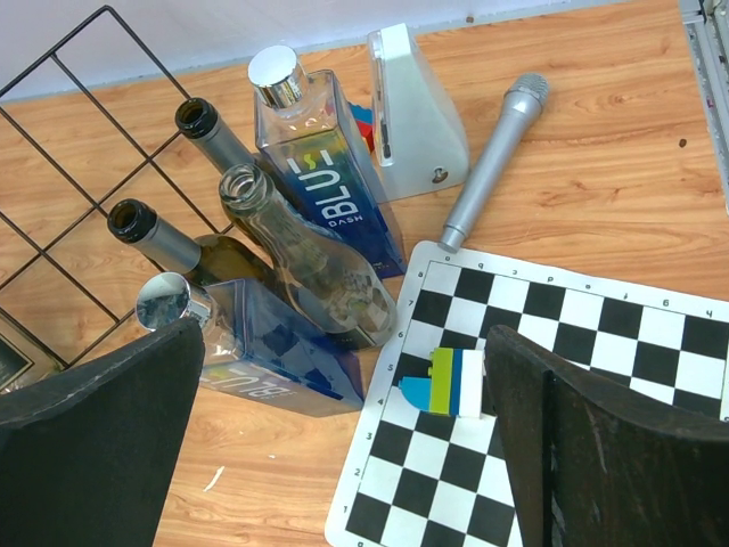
Behind the surface at 489,491, at a greater camera distance, sits the surface at 22,378, by 4.0in.
Out of the surface at 295,130 and the surface at 722,147, closest to the camera is the surface at 295,130.
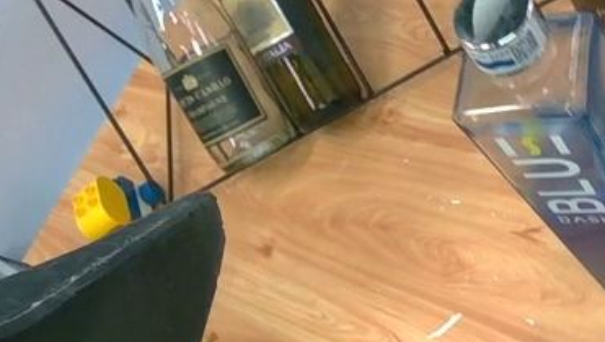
Behind the surface at 573,124, at a greater camera distance, sits the surface at 80,101, by 28.0in.
Out of the surface at 188,269 and the surface at 227,90, closest to the camera is the surface at 188,269.
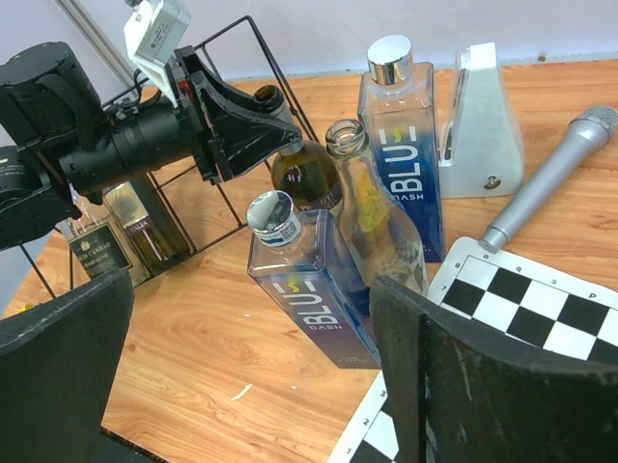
Behind the surface at 409,105, at a greater camera distance, sits the surface at 505,128, by 6.0in.
Out of the surface at 606,37 and the surface at 494,380, closest to the camera is the surface at 494,380.
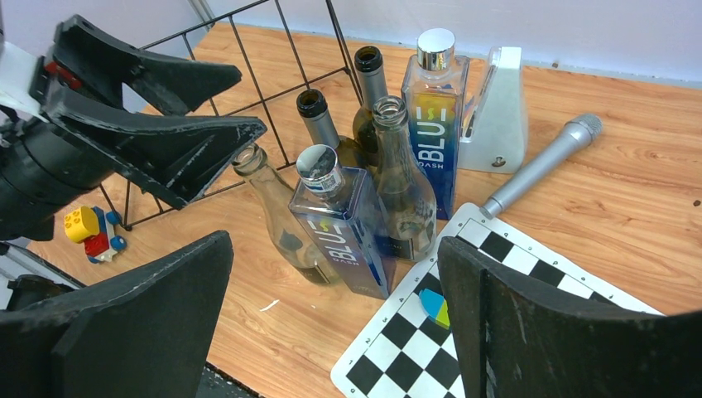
Behind the surface at 216,238, at a greater camera distance, sits the surface at 257,313, by 16.4in.
Out of the surface at 371,140 and the surface at 319,39, closest to the camera is the surface at 371,140.
